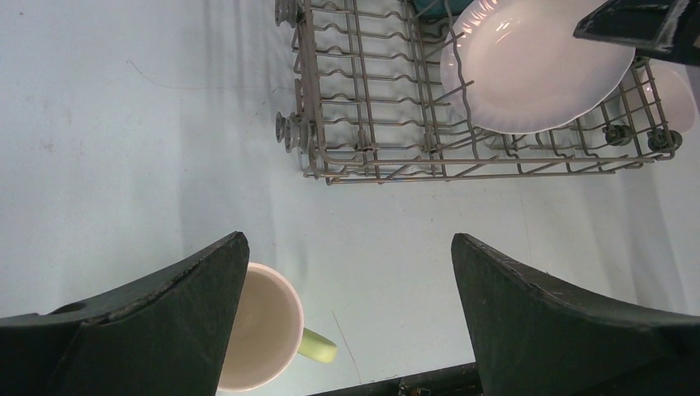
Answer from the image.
the yellow-green mug from gripper fingertips = 6.0in
fingertip-to-white round plate located at (546,73) distance = 13.0in
